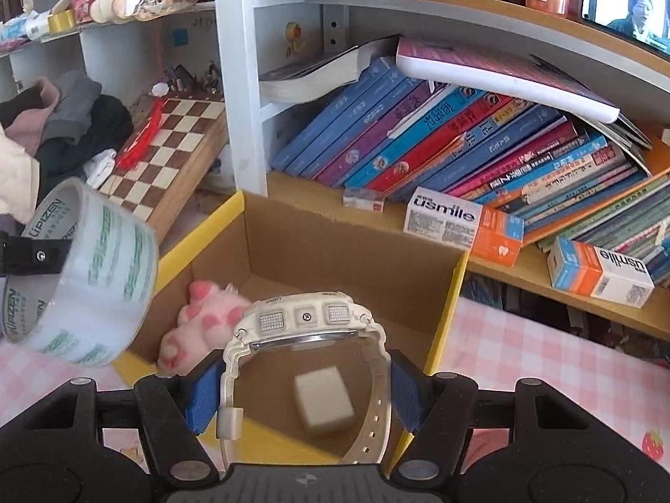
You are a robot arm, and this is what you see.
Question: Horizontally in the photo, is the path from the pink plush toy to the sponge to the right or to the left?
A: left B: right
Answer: B: right

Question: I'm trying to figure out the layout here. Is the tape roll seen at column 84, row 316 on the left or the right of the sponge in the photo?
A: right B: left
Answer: B: left

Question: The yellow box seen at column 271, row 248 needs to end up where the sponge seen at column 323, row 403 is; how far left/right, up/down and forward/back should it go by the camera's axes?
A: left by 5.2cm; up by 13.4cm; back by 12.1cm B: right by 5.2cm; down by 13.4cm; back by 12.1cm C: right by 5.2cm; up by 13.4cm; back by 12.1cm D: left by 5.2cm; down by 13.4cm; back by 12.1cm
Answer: B: right by 5.2cm; down by 13.4cm; back by 12.1cm

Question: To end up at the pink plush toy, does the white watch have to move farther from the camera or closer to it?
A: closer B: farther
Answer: B: farther

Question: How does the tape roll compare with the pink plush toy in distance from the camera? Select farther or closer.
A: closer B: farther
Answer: A: closer

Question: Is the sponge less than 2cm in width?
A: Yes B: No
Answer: B: No

